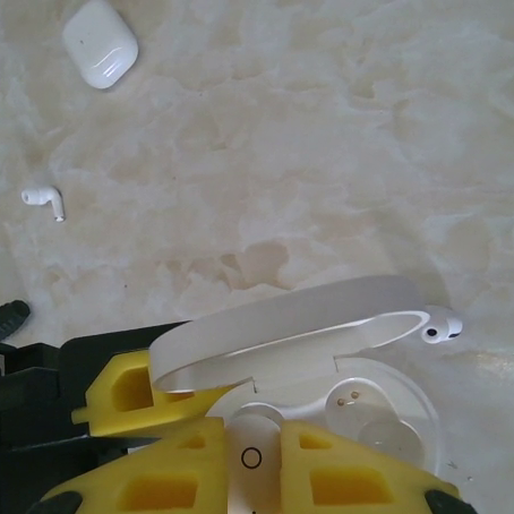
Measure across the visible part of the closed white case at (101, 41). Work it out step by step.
Real span ≈ 4.2 cm
Opposite edges: (77, 66), (122, 20)
Span in the image = √((122 − 77)² + (66 − 20)²) = 64 px
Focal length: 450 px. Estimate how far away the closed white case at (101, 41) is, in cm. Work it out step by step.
Distance = focal length × real span / span in the image = 450 × 4.2 / 64 = 29.5 cm
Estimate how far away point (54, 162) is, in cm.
31.8
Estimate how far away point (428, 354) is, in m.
0.208
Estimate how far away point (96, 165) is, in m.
0.303
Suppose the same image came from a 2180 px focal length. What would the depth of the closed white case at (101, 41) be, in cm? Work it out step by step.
Distance = focal length × real span / span in the image = 2180 × 4.2 / 64 = 143.1 cm
